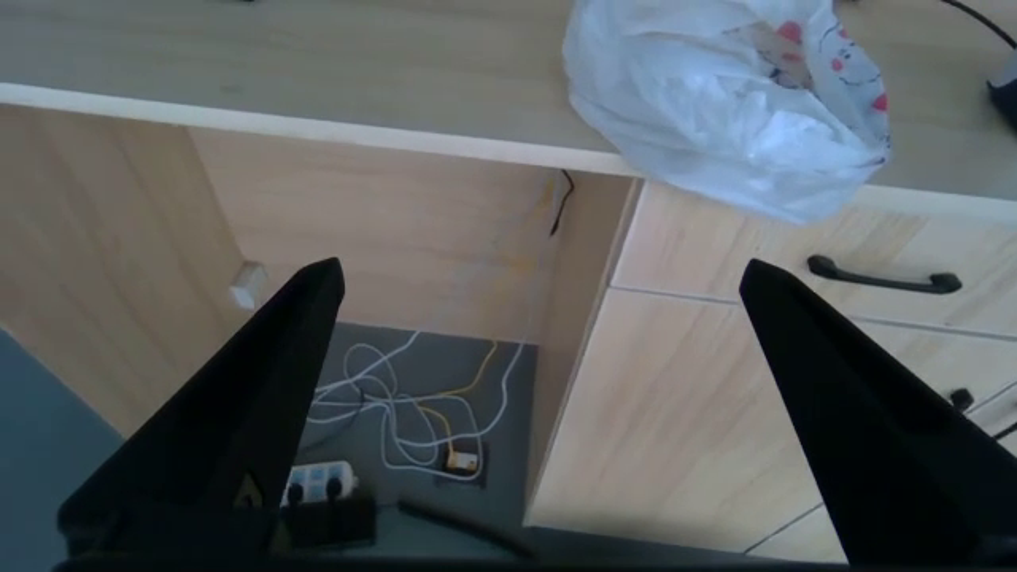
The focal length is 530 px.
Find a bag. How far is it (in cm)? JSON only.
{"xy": [731, 96], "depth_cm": 32.0}
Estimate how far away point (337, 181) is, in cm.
103.5
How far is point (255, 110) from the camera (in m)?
0.403
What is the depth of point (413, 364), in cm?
132.5
